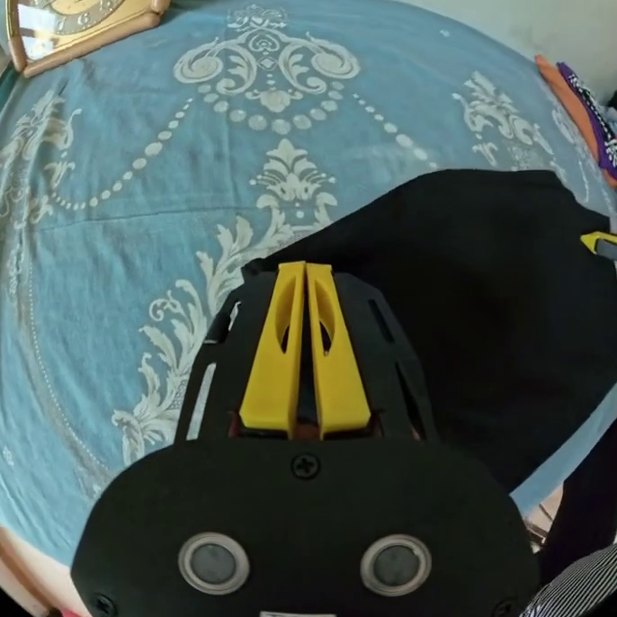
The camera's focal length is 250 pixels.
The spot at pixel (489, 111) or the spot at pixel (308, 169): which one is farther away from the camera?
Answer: The spot at pixel (489, 111)
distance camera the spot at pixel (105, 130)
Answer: Roughly 0.254 meters
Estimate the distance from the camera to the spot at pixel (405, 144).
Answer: Roughly 0.314 meters
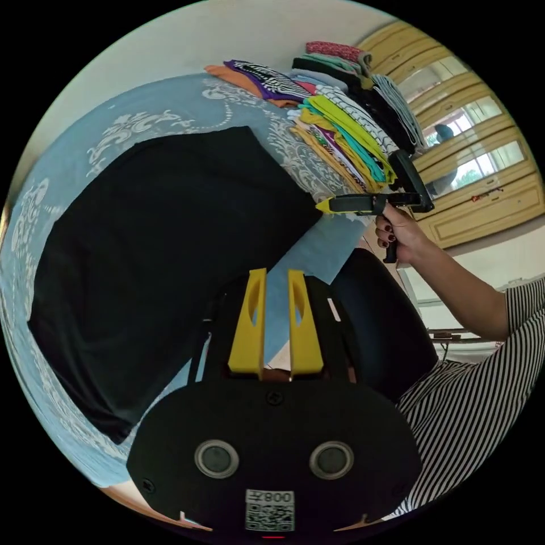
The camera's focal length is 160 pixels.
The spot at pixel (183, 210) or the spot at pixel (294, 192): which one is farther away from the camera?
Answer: The spot at pixel (294, 192)
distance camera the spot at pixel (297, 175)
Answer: Roughly 0.476 meters
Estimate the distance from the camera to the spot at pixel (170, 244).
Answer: Roughly 0.301 meters
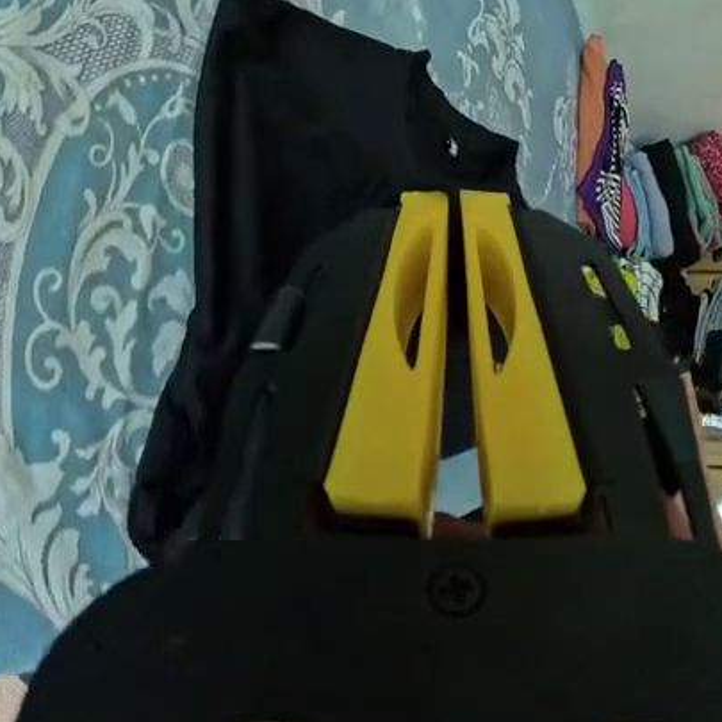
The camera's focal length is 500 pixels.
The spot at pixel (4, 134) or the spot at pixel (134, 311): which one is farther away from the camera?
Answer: The spot at pixel (134, 311)
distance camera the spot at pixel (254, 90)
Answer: Roughly 0.343 meters
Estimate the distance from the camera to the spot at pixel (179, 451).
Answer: Roughly 0.352 meters
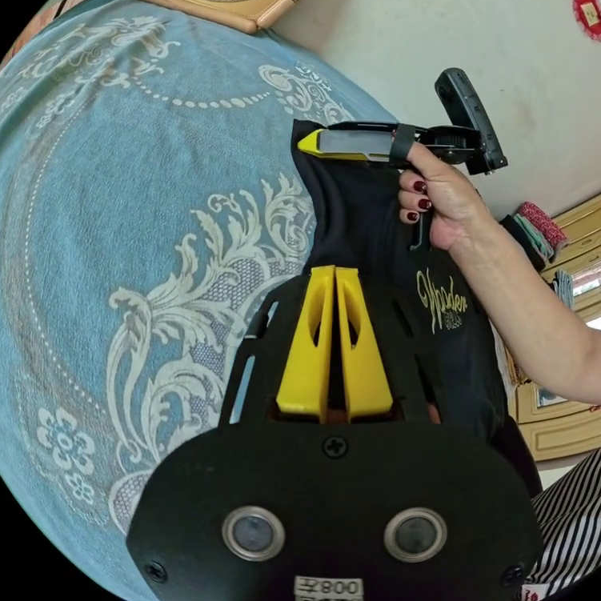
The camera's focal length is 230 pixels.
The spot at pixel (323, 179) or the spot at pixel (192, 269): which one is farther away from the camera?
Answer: The spot at pixel (323, 179)
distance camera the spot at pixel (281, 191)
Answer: Roughly 0.287 meters
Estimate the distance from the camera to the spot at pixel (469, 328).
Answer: Roughly 0.546 meters
